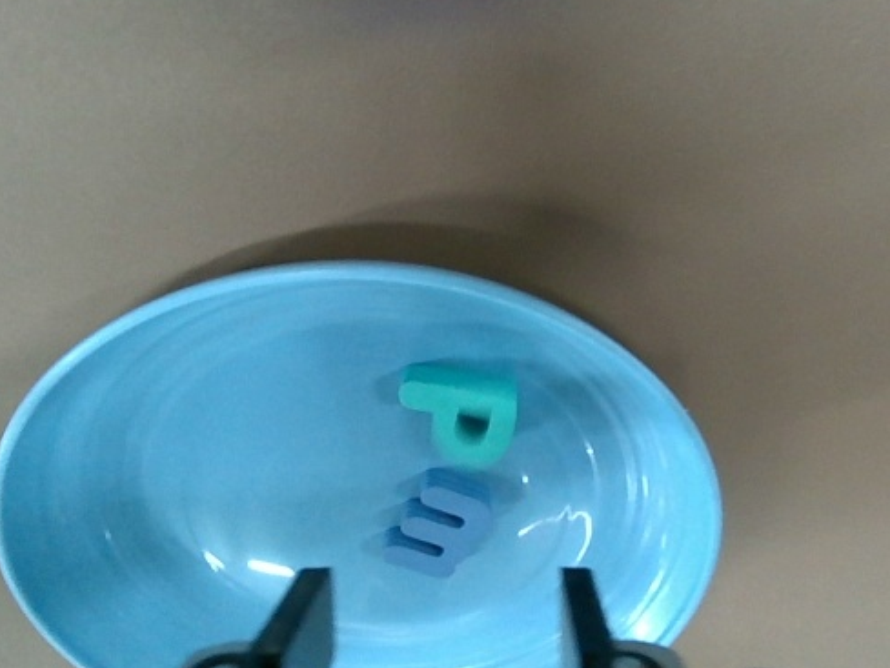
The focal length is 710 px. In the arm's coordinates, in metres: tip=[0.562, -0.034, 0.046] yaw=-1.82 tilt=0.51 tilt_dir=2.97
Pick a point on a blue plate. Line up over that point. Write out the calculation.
Blue plate: pixel (177, 492)
Where the gripper would land: (444, 460)
Error right in the image ≈ -0.078 m
Error up in the image ≈ -0.005 m
Image right, in the arm's axes = (cos(yaw), sin(yaw)) = (cos(-1.82), sin(-1.82)) = (-0.247, -0.969)
Image up, in the arm's axes = (-sin(yaw), cos(yaw)) = (0.969, -0.247)
Move = error right × image right + error up × image up = -0.078 × (-0.247, -0.969) + (-0.005) × (0.969, -0.247) = (0.014, 0.077) m
Target = tip + move = (0.562, -0.034) + (0.014, 0.077) = (0.576, 0.043) m
Distance to move = √(0.014² + 0.077²) = 0.078 m
Lined up before moving (within 0.02 m)? 0.078 ≥ 0.02, so no
